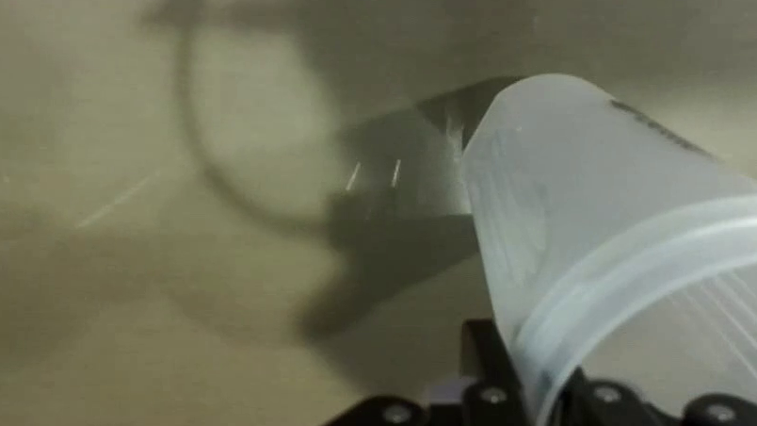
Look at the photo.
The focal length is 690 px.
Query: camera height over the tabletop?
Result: It's 32.4 centimeters up.
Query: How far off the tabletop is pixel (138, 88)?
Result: It's 0.0 centimeters up.
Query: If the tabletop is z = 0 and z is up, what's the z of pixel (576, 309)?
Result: It's 20.0 centimeters up.
